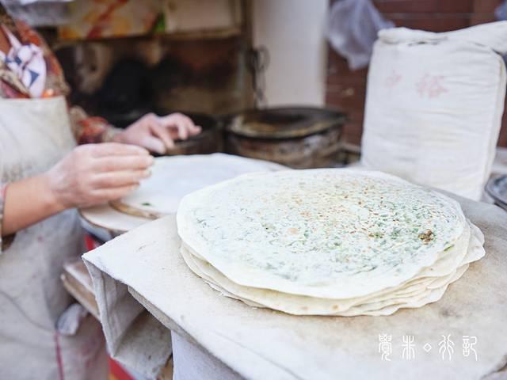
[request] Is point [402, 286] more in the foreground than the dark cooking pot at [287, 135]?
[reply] Yep
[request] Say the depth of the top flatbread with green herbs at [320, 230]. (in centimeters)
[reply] Approx. 76.3 centimeters
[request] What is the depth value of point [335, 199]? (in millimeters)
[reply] Approx. 828 millimeters
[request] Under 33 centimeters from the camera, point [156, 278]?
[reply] Nope
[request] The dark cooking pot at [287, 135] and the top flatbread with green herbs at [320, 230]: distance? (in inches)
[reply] Approx. 30.9 inches
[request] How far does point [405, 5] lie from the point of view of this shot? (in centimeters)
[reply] Approx. 169.3 centimeters
